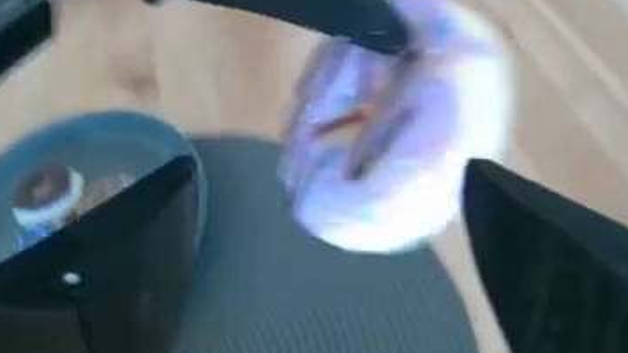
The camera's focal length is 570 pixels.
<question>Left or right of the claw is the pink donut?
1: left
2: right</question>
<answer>2</answer>
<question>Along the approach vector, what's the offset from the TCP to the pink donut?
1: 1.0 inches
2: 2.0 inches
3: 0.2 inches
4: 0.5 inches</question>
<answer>2</answer>
